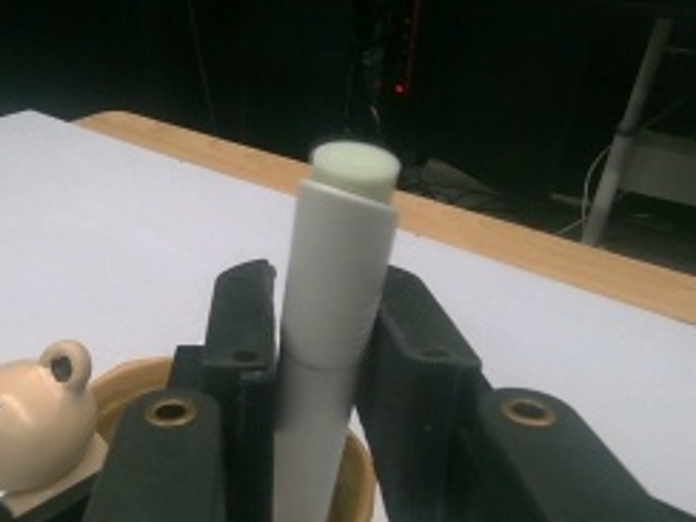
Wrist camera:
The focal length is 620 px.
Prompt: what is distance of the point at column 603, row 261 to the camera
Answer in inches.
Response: Around 16.8 in

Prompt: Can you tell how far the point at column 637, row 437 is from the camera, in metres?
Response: Around 0.263 m

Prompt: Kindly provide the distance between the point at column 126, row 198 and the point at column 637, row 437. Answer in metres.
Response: Around 0.321 m

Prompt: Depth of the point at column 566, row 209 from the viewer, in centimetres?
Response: Around 180.9 cm

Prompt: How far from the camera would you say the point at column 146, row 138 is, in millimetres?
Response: Around 559 mm

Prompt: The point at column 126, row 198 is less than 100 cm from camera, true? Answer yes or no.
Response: Yes

